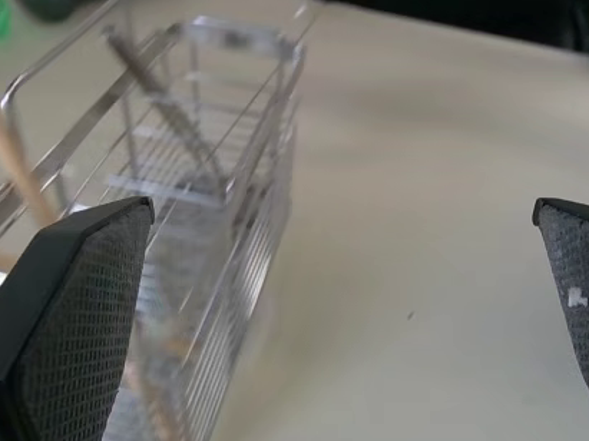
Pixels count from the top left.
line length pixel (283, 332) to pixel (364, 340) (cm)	5
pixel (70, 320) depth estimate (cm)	7
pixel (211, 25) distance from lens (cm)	32
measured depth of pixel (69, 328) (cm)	7
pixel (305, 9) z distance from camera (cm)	72
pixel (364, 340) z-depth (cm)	34
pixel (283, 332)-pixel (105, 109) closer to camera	pixel (105, 109)
